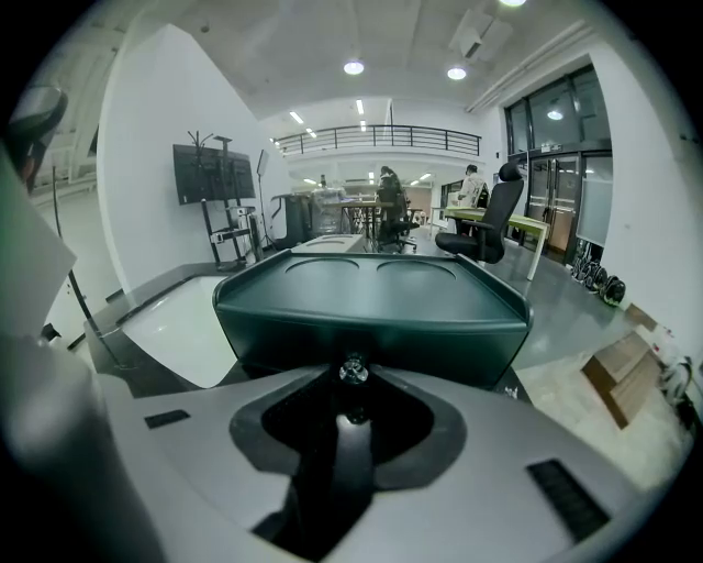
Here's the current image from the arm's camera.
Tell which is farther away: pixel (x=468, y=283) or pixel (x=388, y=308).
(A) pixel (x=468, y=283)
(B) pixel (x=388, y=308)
(A)
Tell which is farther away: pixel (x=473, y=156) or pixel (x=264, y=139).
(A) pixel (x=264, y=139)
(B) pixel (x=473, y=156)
(B)
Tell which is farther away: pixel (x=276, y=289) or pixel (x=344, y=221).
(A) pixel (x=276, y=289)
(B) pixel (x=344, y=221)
(B)
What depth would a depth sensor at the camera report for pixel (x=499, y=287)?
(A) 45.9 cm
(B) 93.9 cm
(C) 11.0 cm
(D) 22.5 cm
(C)
